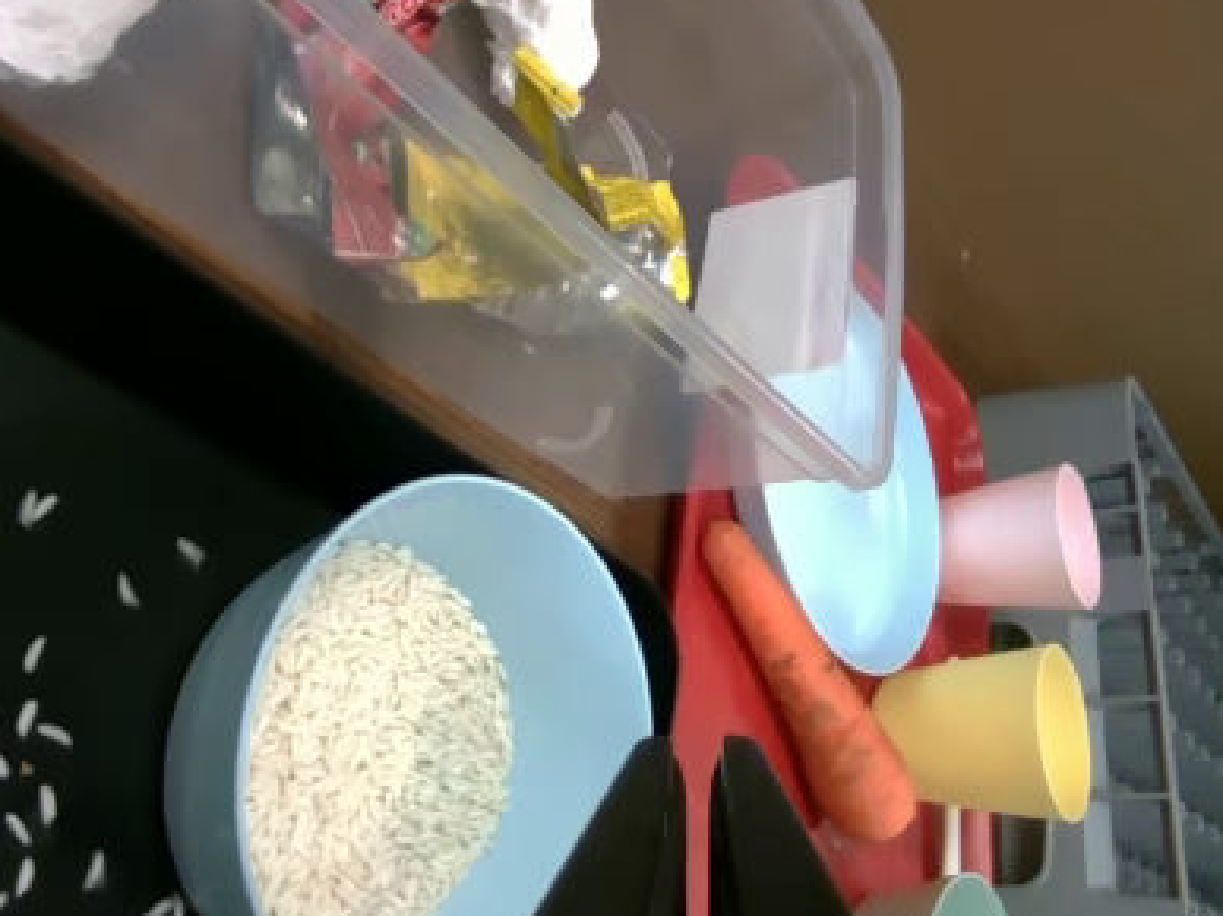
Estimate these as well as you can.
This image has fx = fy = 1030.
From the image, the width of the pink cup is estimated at 8 centimeters.
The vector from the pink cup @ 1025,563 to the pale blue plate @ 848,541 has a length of 10 centimeters.
